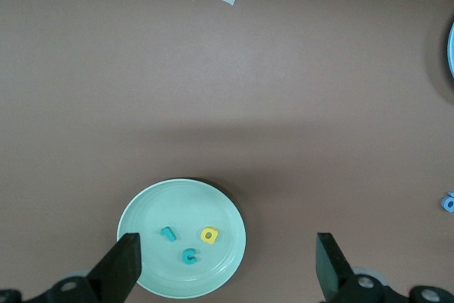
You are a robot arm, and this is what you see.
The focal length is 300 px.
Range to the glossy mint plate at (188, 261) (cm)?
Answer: 47.8 cm
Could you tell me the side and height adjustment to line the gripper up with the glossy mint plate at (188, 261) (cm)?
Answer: left 8.6 cm and down 18.2 cm
